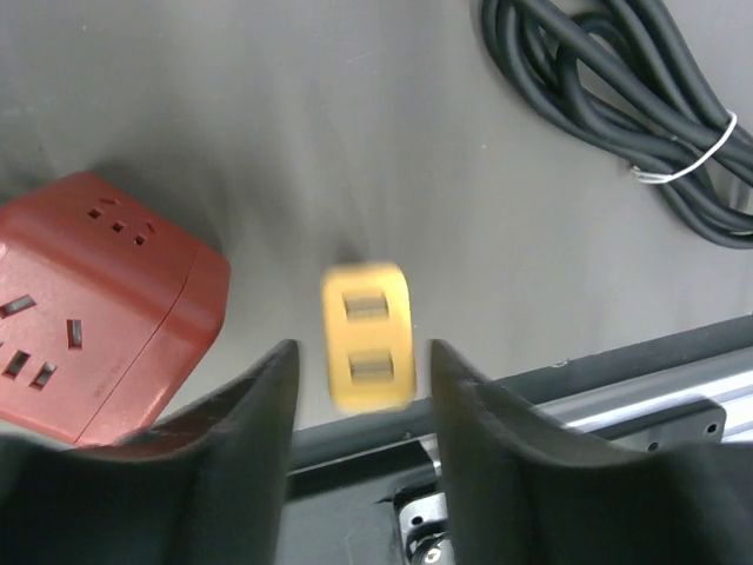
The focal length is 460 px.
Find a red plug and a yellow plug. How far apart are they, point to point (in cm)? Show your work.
Red plug: at (113, 297), depth ≈ 11.4 cm
Yellow plug: at (365, 297), depth ≈ 13.7 cm
Difference in the image plane ≈ 6.2 cm
Depth difference = 13.7 − 11.4 = 2.3 cm
Distance = √(difference in the image plane² + depth difference²) = √(6.2² + 2.3²) = 6.6 cm
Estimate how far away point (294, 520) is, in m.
0.229
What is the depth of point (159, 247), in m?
0.133
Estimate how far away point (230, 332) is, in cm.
18.5
